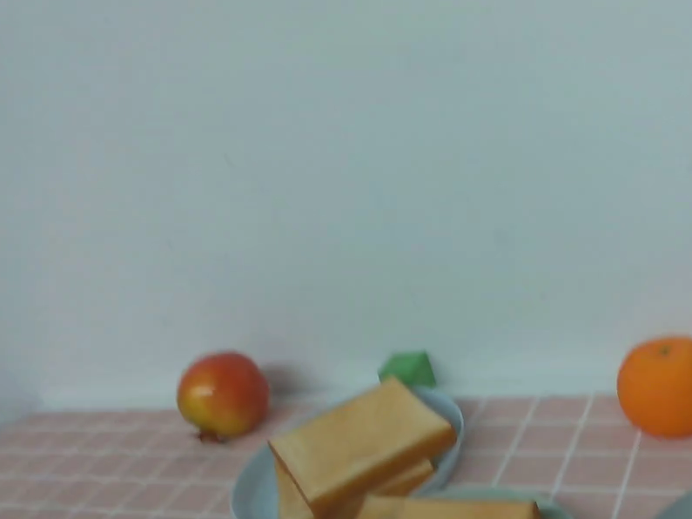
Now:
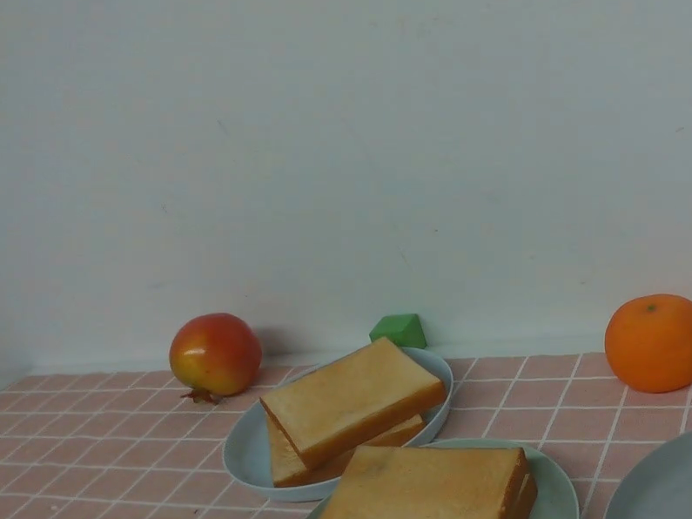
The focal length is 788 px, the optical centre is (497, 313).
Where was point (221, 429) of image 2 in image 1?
[228, 472]
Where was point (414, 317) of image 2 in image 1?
[423, 355]
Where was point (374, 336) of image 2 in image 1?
[383, 375]
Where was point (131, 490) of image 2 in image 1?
out of view
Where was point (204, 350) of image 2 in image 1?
[211, 391]
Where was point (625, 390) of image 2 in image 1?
[638, 435]
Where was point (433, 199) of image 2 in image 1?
[442, 240]
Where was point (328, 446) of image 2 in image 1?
[337, 494]
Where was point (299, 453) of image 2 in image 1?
[308, 501]
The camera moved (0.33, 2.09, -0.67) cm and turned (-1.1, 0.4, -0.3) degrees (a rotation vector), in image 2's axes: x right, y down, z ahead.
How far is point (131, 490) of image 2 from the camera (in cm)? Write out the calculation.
Same point in image 1: out of view, so can't triangulate
Depth ~ 64.9 cm
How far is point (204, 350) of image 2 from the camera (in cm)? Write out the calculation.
Same point in image 1: (211, 391)
Lens distortion: small
Without the rotation = (211, 391) rotated by (1.1, -0.4, 0.3) degrees = (205, 374)
Shift in y = 374 - 350 = 24 px
Pixels from centre = 374 - 313 = 61 px
Depth = (focal length * move down - pixels from centre * move ahead) / shift = (788 * 2.09 - 61 * (-0.67)) / 24 = (1646.92 - (-40.87)) / 24 = 1687.79 / 24 = 70.3 cm
